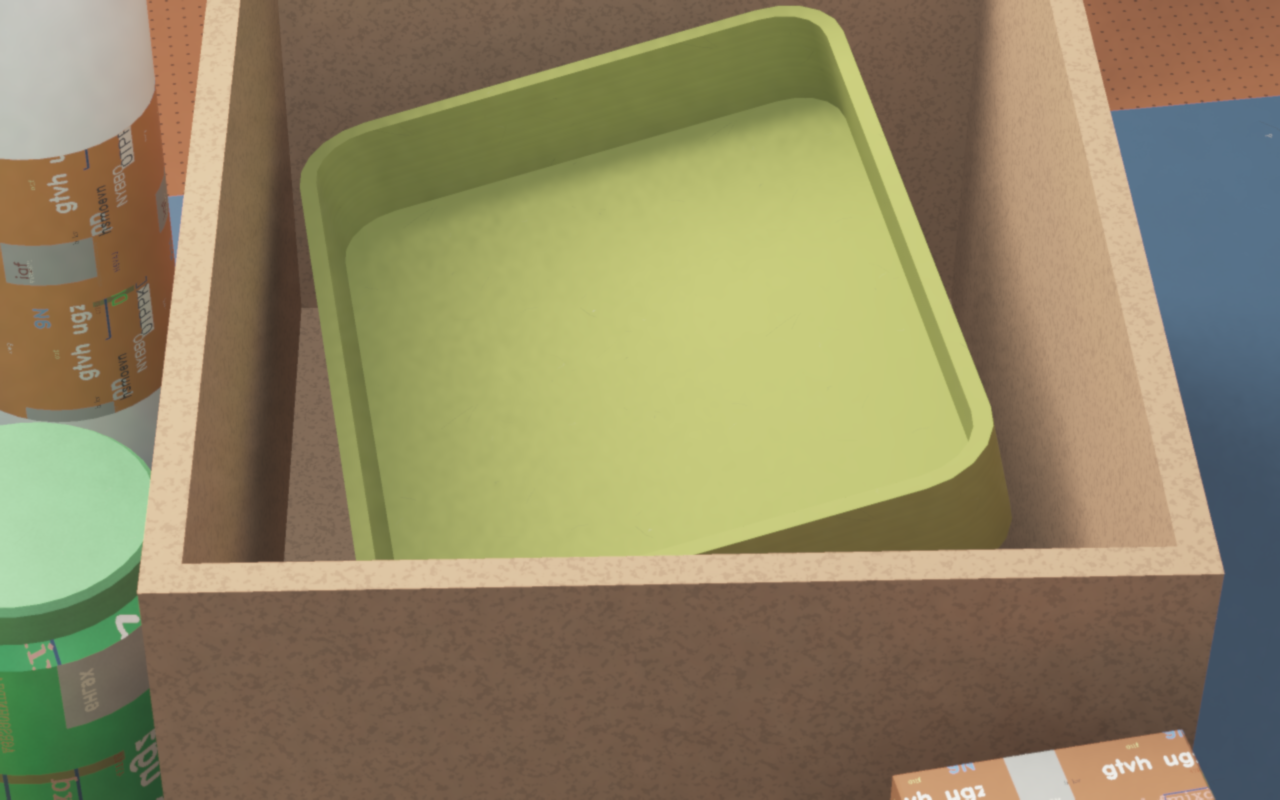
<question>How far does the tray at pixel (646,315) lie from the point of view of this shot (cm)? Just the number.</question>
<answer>102.2</answer>
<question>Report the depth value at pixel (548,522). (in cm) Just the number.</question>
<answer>96.2</answer>
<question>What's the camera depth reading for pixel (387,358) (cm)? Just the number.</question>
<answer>103.5</answer>
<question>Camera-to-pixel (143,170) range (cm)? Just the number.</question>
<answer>103.8</answer>
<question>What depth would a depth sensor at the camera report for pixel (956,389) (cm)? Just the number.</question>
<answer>93.7</answer>
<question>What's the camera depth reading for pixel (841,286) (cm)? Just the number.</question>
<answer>101.2</answer>
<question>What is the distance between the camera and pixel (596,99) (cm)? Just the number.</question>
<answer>107.6</answer>
